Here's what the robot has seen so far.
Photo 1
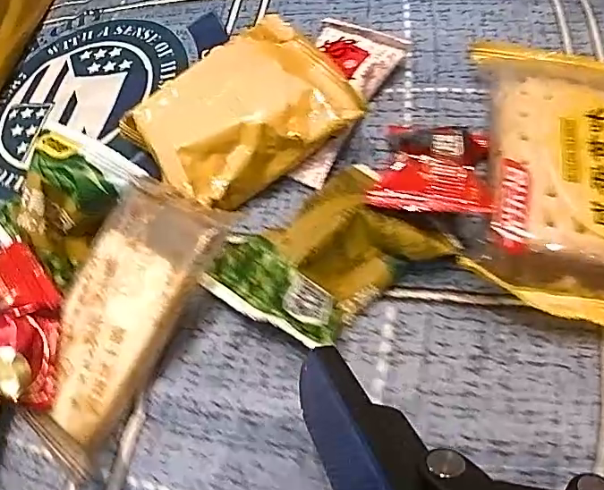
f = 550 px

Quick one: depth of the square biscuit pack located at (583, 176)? 15.6 cm
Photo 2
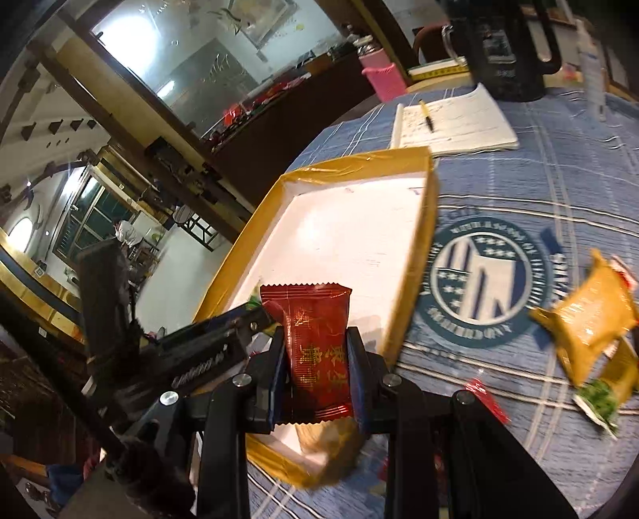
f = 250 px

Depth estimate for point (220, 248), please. 233.6 cm
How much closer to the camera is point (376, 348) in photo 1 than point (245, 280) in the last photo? 16.0 cm
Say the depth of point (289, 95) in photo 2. 103.7 cm
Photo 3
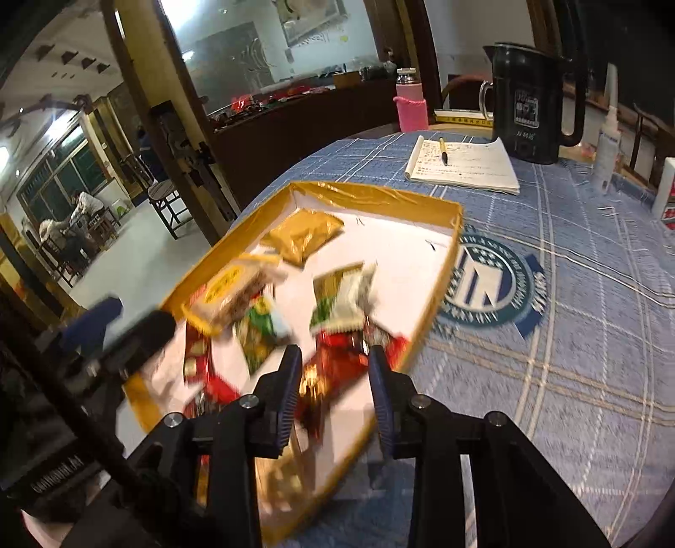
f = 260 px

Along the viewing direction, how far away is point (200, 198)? 121.1 cm
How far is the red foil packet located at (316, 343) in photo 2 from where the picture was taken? 10.7 cm
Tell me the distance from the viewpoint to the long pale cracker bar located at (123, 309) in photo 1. 15.7 cm
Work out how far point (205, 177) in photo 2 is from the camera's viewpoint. 115.0 cm
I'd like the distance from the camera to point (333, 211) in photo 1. 15.7 cm
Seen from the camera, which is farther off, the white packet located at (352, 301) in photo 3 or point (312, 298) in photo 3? point (312, 298) in photo 3
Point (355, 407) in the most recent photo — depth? 16.7 cm
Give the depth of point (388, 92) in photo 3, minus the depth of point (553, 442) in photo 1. 106.5 cm
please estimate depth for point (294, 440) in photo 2 16.3 cm
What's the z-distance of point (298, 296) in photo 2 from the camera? 11.9 cm
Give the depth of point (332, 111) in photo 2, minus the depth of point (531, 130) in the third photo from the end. 100.6 cm
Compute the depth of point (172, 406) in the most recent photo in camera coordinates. 19.0 cm
